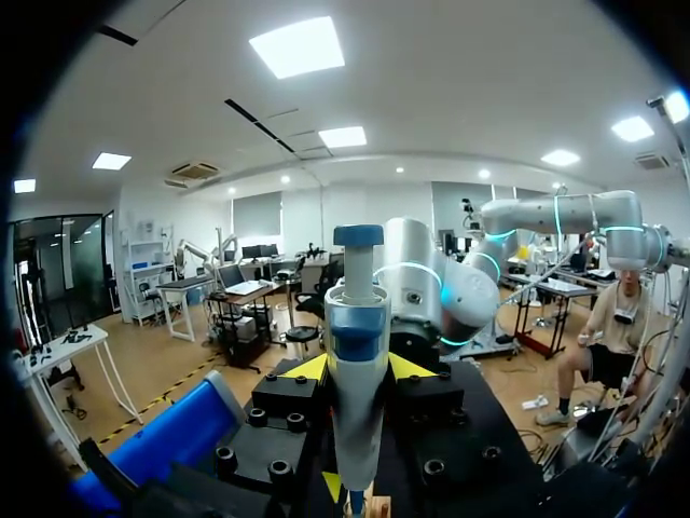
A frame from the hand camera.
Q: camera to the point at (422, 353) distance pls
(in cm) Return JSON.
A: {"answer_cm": 22.5}
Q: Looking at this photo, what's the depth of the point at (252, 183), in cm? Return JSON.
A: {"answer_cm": 431.6}
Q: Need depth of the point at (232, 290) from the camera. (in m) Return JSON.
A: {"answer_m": 1.936}
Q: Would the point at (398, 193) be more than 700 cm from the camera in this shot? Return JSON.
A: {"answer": false}
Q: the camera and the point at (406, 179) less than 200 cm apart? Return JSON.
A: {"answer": false}
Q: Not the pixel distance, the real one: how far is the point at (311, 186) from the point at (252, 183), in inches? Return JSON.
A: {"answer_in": 55.8}
